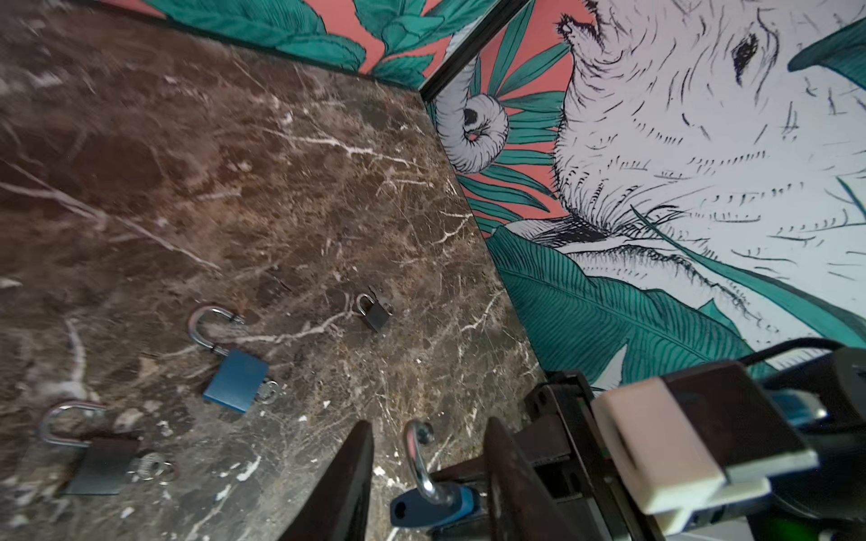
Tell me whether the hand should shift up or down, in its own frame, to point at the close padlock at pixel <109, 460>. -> Down
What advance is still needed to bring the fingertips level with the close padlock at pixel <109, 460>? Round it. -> 7 cm
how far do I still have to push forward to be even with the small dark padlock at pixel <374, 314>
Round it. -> 28 cm
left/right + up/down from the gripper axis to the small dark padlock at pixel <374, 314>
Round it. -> Left 6 cm, down 16 cm
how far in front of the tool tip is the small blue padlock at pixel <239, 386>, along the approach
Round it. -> 14 cm
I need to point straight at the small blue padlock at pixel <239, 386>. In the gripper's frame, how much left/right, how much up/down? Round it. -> Left 17 cm, down 13 cm
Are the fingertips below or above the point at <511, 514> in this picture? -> Above
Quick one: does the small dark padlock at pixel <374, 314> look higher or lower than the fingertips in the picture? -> Higher
